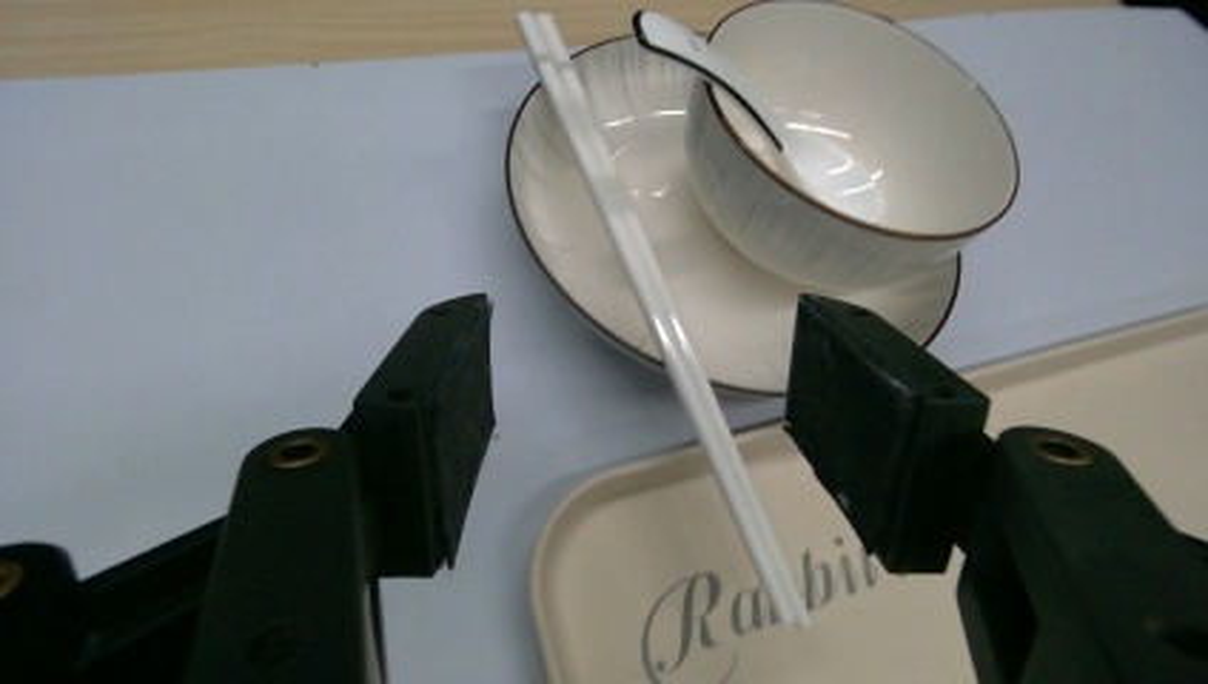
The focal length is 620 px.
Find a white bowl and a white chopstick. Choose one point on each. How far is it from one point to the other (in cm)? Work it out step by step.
White bowl: at (896, 123), depth ≈ 24.4 cm
White chopstick: at (548, 49), depth ≈ 24.6 cm
Gap across the image ≈ 14.1 cm
Depth gap = 24.6 − 24.4 = 0.2 cm
Total distance = √(gap across the image² + depth gap²) = √(14.1² + 0.2²) = 14.1 cm
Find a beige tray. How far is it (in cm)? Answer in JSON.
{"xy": [648, 602], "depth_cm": 18.6}
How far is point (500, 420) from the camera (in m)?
0.21
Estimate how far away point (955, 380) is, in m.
0.08
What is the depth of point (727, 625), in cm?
18.7
